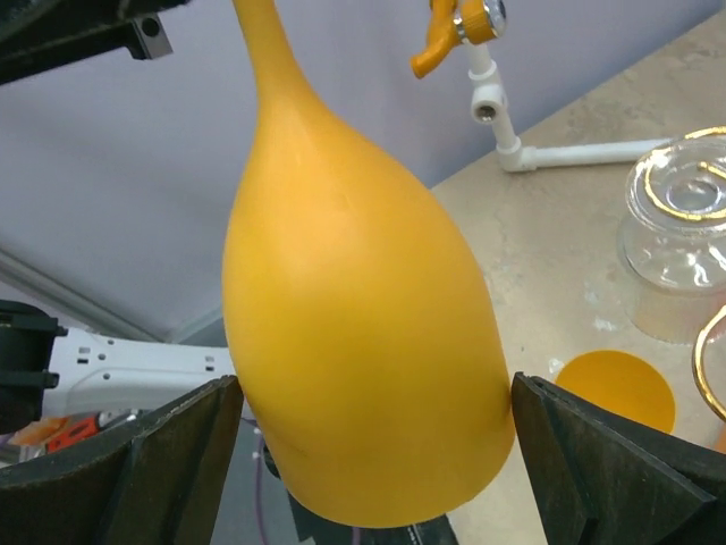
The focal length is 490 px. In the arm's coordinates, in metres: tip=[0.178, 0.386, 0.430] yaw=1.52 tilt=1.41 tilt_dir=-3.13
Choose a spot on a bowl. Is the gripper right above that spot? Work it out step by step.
Bowl: at (363, 329)
Where the gripper would land: (377, 366)
Offset right in the image ≈ 0.013 m, after correcting for the viewing angle (in raw pixels, the point is left of the landing spot)
Offset up in the image ≈ -0.009 m, after correcting for the viewing angle (in raw pixels, the point is above the landing spot)
Image right, in the arm's axes = (cos(yaw), sin(yaw)) = (cos(1.52), sin(1.52)) = (0.051, 0.999)
Image up, in the arm's axes = (-sin(yaw), cos(yaw)) = (-0.999, 0.051)
Move = offset right × image right + offset up × image up = 0.013 × (0.051, 0.999) + (-0.009) × (-0.999, 0.051) = (0.010, 0.013) m
Target = tip + move = (0.178, 0.386) + (0.010, 0.013) = (0.188, 0.399) m
Distance to move = √(0.010² + 0.013²) = 0.016 m
Lined up (within 0.02 m)? 0.016 < 0.02, so yes
